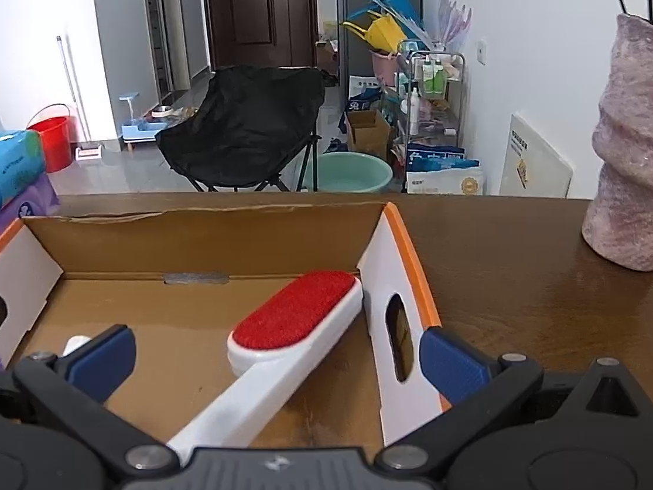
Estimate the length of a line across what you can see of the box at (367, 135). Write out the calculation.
True size: about 21.2 cm
Opposite edges: (347, 135), (390, 135)
Size in the image = 390 - 347 = 43 px
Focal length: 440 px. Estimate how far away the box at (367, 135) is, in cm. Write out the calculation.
Depth = focal length * true size / size in the image = 440 * 21.2 / 43 = 216.9 cm
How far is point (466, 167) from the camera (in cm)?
158.7
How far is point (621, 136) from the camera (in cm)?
30.2
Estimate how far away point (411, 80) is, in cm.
174.6
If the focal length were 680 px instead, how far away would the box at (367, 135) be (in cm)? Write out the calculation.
Depth = focal length * true size / size in the image = 680 * 21.2 / 43 = 335.3 cm
